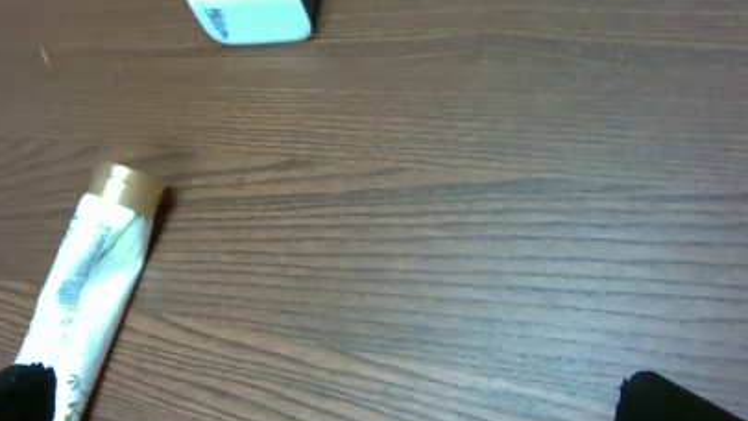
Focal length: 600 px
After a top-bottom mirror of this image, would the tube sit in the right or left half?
left
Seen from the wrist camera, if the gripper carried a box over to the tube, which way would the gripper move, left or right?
left
